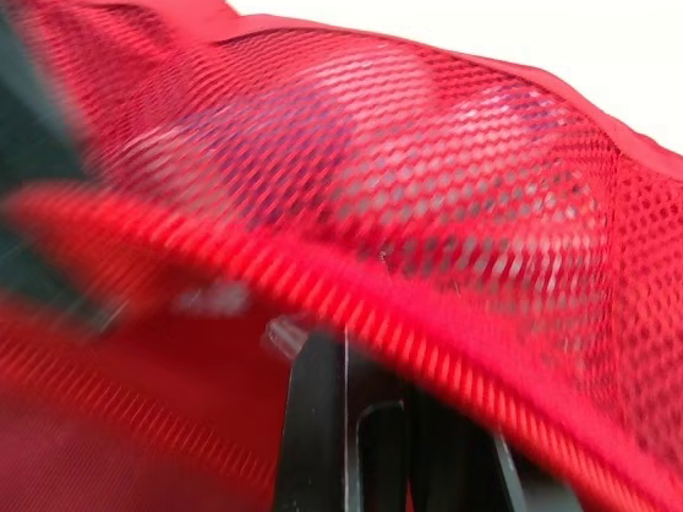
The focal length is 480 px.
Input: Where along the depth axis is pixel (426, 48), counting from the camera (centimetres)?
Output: 10.7
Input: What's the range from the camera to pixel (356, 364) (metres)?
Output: 0.064
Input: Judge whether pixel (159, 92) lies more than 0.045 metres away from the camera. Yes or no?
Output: yes
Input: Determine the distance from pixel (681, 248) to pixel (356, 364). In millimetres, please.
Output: 78
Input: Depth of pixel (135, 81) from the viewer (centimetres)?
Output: 10.6
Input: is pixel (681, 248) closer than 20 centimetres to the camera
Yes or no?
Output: yes
